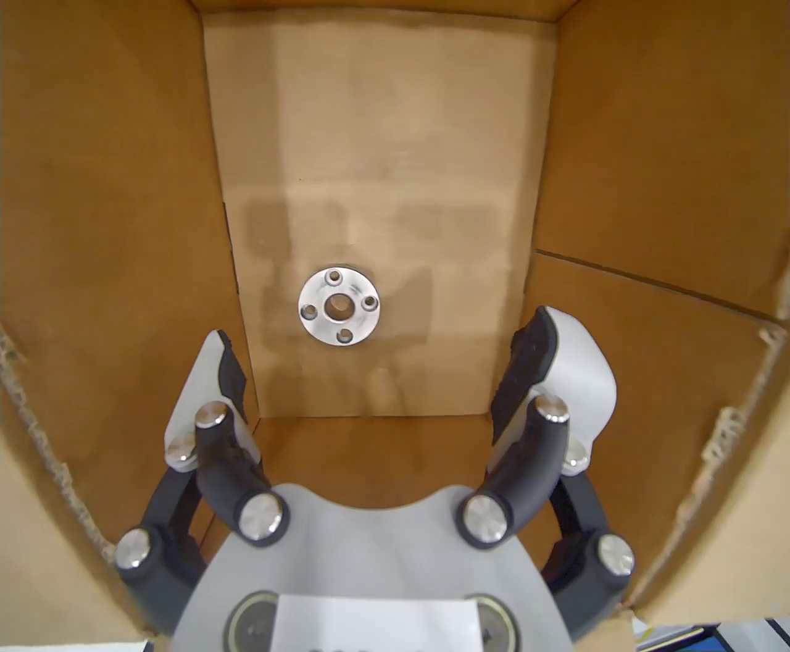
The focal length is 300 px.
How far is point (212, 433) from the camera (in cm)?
7.7
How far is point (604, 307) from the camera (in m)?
0.147
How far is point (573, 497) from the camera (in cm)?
7.2
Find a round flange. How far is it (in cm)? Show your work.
Position in the image: (339, 307)
Edges: (298, 306), (379, 306)
Apparent size = 379 - 298 = 81 px
Actual size: about 5.6 cm
Distance from the camera = focal length * actual size / apparent size = 300 * 5.6 / 81 = 20.7 cm
